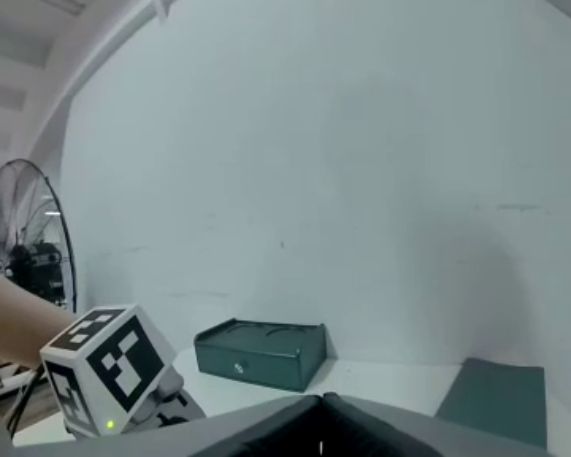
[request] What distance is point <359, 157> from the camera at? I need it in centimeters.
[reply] 48.2 cm.
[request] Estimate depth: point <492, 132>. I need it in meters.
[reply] 0.364 m.
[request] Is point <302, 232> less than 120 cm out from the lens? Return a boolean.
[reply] True
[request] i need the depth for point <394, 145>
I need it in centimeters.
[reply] 45.1 cm.
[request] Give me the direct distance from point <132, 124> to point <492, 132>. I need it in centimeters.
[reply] 115.1 cm.
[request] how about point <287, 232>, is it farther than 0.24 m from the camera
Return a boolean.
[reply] True
